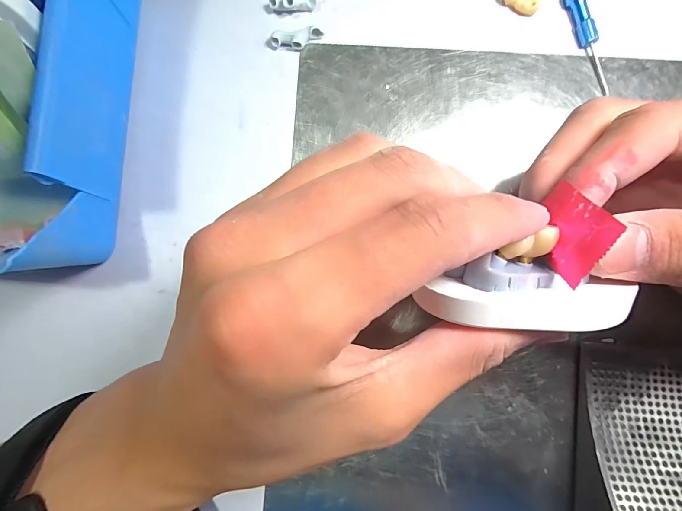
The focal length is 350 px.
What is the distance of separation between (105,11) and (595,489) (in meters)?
0.30

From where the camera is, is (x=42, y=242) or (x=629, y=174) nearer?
(x=629, y=174)

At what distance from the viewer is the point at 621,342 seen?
16.8cm

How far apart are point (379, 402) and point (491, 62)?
17.9 centimetres

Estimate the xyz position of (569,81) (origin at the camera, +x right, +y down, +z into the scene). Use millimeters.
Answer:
(119, -91, 180)

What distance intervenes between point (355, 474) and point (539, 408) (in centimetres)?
9.7

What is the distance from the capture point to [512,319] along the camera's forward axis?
0.327 feet

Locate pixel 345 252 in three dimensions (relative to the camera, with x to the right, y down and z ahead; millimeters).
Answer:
(1, -1, 74)

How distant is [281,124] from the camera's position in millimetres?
185

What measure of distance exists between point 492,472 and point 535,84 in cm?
19.8

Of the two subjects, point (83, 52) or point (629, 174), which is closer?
point (629, 174)

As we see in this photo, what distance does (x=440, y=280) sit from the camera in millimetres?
114

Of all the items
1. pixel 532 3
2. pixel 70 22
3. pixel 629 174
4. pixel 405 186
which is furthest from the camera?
pixel 532 3

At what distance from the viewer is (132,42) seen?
17.8 centimetres

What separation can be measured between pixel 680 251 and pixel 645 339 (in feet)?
0.31

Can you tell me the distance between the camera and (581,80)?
0.590 ft

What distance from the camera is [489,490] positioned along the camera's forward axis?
0.17 metres

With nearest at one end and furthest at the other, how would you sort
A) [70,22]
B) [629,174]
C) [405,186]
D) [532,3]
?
[405,186] → [629,174] → [70,22] → [532,3]

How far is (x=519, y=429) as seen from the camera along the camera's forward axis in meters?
0.17

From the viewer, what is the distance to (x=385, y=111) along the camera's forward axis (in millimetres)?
182

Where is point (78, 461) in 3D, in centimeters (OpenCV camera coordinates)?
(-8.8, 6.9, 11.6)

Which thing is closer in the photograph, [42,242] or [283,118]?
[42,242]

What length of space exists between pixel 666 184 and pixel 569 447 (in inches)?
4.98
